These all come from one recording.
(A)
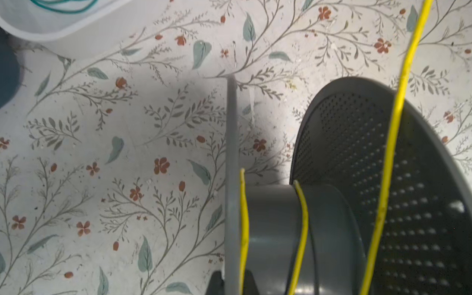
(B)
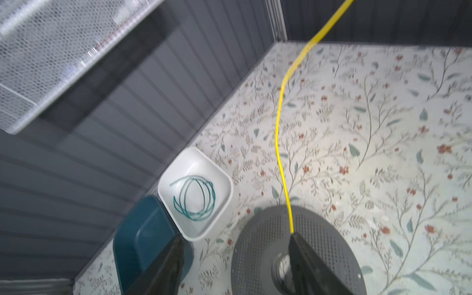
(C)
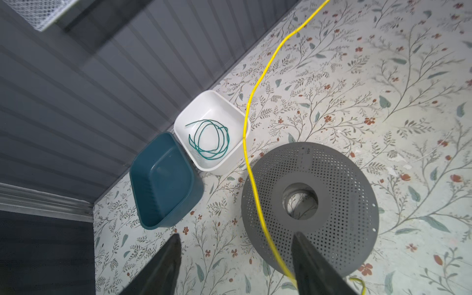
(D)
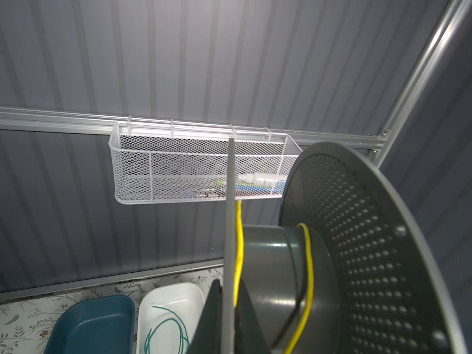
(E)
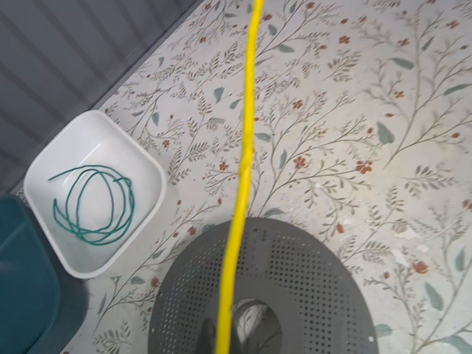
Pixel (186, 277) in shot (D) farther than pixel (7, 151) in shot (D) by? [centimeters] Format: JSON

{"result_cm": 27.1}

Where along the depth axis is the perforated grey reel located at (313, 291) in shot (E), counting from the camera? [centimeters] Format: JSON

{"result_cm": 25.1}

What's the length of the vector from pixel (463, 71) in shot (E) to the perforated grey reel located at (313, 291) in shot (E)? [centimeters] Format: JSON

{"result_cm": 33.0}

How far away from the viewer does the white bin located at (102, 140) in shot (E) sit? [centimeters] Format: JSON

{"result_cm": 47.4}

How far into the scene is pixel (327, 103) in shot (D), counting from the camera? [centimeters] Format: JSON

{"result_cm": 55.0}

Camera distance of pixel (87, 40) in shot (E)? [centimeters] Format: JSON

{"result_cm": 50.4}

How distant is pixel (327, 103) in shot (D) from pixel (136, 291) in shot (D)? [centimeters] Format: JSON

{"result_cm": 74.2}

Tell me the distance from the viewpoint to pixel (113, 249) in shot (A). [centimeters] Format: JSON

{"result_cm": 24.6}

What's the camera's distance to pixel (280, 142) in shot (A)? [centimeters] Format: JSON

{"result_cm": 27.0}

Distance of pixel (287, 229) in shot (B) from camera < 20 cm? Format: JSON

{"result": false}

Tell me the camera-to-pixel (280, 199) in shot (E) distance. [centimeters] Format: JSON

{"result_cm": 36.2}

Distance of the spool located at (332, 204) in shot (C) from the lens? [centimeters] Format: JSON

{"result_cm": 24.5}

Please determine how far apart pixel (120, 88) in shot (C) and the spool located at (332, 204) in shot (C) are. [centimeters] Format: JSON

{"result_cm": 59.8}

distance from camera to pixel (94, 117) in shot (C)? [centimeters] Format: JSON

{"result_cm": 49.4}

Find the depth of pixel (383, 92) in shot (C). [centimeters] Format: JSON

{"result_cm": 35.2}

